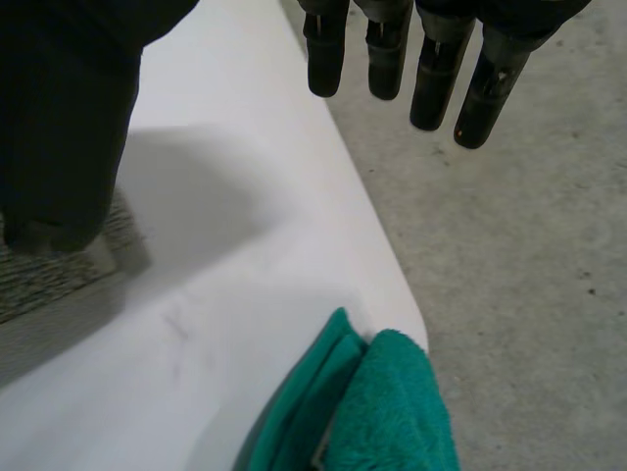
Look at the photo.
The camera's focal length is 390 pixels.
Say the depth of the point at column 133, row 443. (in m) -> 0.146 metres
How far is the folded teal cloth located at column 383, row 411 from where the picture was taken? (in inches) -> 7.3 inches
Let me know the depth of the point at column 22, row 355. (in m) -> 0.126 metres
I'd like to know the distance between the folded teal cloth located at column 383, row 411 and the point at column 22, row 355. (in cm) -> 15.1 centimetres
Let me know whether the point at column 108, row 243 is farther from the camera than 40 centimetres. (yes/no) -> no
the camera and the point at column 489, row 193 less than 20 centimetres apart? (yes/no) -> no
